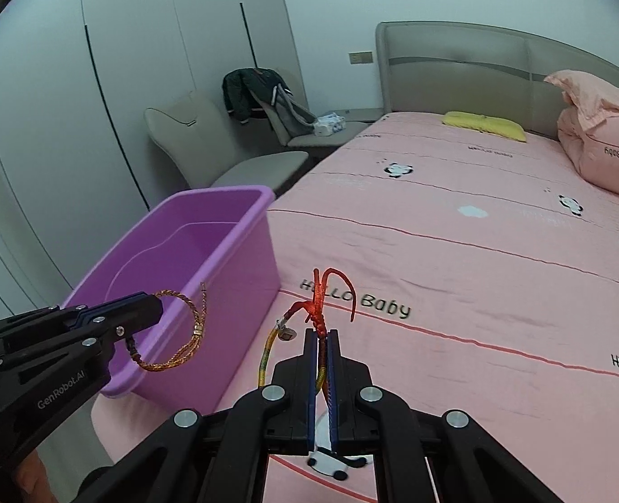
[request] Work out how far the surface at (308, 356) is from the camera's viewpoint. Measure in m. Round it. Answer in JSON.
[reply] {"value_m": 0.10}
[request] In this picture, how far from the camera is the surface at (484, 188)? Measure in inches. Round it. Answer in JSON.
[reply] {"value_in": 27}
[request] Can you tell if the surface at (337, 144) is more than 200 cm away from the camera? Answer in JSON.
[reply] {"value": false}
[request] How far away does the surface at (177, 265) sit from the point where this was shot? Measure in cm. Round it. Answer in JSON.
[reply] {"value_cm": 51}
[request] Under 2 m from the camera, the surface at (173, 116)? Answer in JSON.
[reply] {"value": true}
